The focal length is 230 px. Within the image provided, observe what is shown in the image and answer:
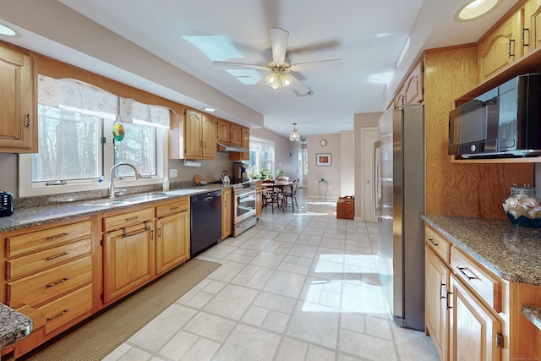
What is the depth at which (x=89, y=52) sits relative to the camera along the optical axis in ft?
6.01

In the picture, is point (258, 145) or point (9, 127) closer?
point (9, 127)

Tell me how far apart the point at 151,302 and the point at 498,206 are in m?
2.85

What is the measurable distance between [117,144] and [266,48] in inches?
78.1

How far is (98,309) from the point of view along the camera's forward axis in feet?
6.10

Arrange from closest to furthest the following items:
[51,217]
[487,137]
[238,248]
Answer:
[487,137]
[51,217]
[238,248]

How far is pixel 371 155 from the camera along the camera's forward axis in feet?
16.1

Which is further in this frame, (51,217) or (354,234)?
(354,234)

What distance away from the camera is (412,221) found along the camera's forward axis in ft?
5.64

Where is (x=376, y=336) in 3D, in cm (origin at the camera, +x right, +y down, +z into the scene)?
(76, 113, 168)

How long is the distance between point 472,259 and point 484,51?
1.40 m

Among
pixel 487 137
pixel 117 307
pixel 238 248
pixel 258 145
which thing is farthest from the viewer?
pixel 258 145

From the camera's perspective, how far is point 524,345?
2.57 ft

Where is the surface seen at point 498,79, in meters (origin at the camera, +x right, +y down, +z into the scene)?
(1.25, -0.55, 1.28)

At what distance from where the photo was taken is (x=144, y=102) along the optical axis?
2.73m

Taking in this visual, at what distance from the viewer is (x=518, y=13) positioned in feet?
4.10

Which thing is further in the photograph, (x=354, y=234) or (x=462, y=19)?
(x=354, y=234)

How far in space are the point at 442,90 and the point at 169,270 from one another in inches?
122

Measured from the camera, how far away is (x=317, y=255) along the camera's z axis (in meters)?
3.14

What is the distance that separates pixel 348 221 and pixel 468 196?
3515mm

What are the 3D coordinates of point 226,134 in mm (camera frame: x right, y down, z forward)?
(-815, -871, 4355)

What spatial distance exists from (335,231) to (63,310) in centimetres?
375

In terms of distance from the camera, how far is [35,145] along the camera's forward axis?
1.73 meters
